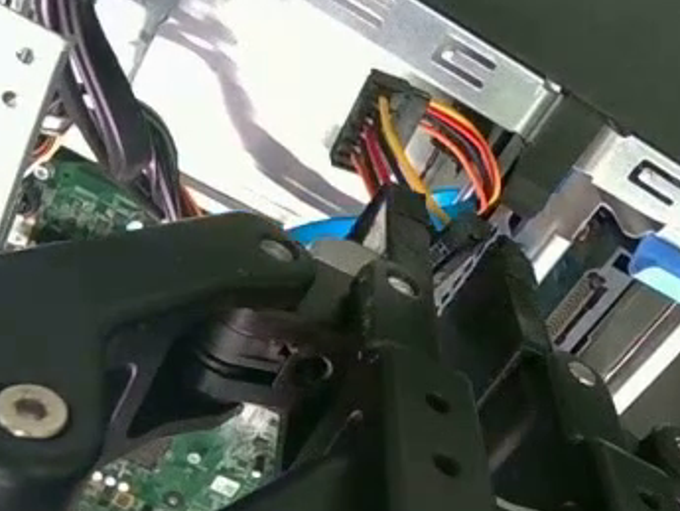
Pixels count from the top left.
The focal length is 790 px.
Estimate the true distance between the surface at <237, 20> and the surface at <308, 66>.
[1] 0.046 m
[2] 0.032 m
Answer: [2] 0.032 m
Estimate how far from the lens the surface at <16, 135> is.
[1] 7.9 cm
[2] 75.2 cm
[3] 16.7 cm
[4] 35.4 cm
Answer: [3] 16.7 cm
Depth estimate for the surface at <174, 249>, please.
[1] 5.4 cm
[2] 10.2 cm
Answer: [2] 10.2 cm
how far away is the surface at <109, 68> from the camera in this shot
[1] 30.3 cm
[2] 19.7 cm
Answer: [2] 19.7 cm
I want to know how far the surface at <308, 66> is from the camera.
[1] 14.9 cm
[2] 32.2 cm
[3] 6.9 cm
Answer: [2] 32.2 cm
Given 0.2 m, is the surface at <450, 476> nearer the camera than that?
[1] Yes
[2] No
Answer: [1] Yes
